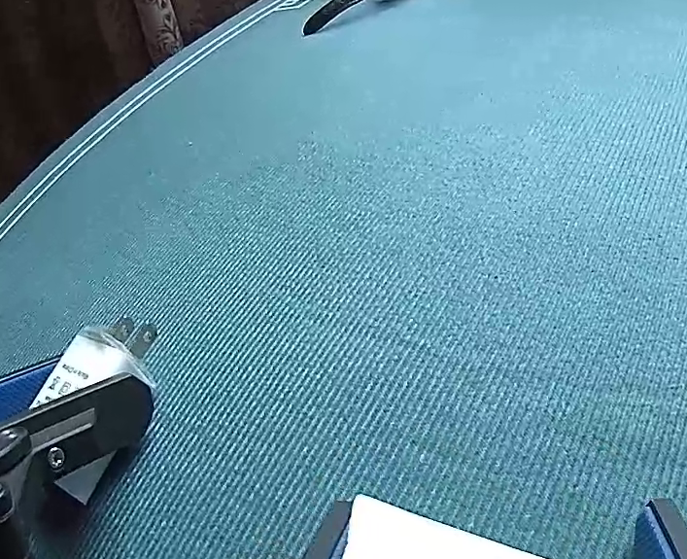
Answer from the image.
How much distance separates the camera from the surface at (632, 37)? Use a full sentence.
Seen from the camera, the surface at (632, 37) lies at a depth of 0.276 metres.
Check whether the surface at (539, 38) lies at a greater depth than the surface at (291, 373). True or false?
True.
What depth would a depth sensor at the camera report for the surface at (424, 252)? Use a full sentence.
From the viewpoint of this photo, the surface at (424, 252) is 0.188 metres away.
Checking: how far is the surface at (178, 36) from my camera right now? Use a full sentence.
In camera coordinates, the surface at (178, 36) has a depth of 0.739 metres.
What distance is the surface at (665, 373) from the camera at? Use a full sentence.
The scene depth at the surface at (665, 373) is 0.132 metres.
The surface at (539, 38) and the surface at (223, 61): distance? Use a full sentence.
The real-world distance between the surface at (539, 38) and the surface at (223, 61) is approximately 0.209 metres.
What's the z-distance of the surface at (223, 61) from the camera? Use a full sentence.
The surface at (223, 61) sits 0.389 metres from the camera.
